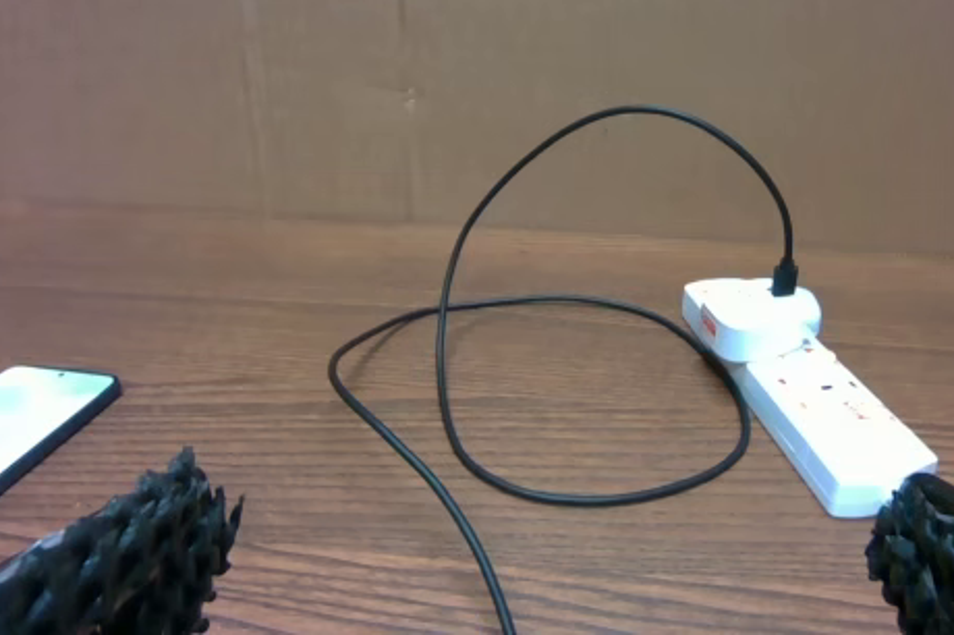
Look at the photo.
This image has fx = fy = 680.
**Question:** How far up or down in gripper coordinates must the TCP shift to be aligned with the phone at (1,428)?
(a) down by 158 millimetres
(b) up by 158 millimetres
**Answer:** a

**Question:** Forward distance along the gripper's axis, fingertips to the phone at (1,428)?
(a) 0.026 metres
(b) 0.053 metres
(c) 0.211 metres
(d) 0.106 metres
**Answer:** c

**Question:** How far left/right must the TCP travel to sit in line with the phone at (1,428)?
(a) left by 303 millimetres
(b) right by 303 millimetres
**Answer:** a

